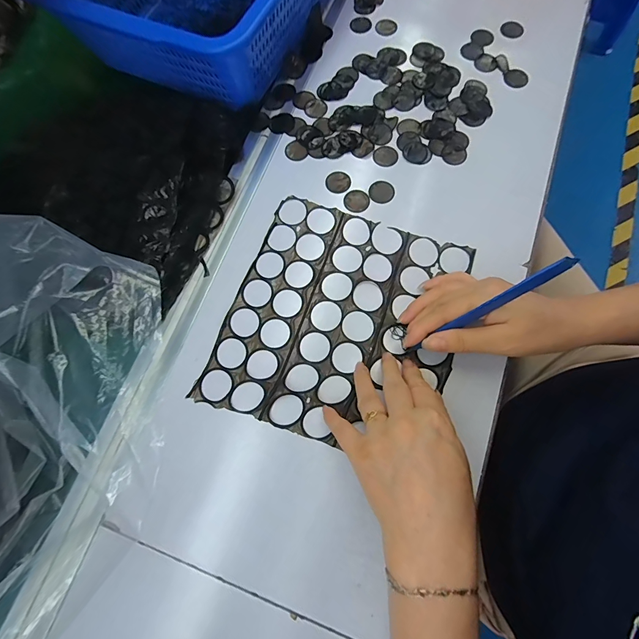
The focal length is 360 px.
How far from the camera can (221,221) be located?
393 mm

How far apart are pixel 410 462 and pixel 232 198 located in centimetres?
32.1

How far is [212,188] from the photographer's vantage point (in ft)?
1.30

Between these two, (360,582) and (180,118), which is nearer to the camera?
(360,582)

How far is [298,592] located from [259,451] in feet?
0.37

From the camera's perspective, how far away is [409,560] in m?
0.22

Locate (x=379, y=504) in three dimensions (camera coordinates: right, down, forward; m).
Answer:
(0.041, 0.125, 0.243)

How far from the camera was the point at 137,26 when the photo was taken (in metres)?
0.33

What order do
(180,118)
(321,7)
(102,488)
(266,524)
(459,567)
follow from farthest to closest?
(321,7)
(180,118)
(266,524)
(102,488)
(459,567)

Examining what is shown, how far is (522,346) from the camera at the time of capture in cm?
28.1

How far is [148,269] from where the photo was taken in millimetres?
298

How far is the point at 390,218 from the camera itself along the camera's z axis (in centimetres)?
38.4

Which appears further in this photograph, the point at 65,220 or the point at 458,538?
the point at 65,220

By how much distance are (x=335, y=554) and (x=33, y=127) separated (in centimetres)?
61.7

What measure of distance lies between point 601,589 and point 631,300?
0.669 ft

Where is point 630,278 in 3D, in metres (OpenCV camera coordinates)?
(0.929, -0.124, 1.076)

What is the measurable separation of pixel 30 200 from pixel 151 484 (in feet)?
1.18

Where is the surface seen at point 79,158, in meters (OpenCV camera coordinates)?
(-0.281, -0.188, 0.421)

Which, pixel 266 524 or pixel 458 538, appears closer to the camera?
pixel 458 538

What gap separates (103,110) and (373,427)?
491mm

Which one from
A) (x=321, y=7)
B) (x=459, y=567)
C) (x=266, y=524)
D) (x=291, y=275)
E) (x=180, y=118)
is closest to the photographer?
(x=459, y=567)

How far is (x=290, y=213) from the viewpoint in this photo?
15.39 inches

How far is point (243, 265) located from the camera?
1.240 feet
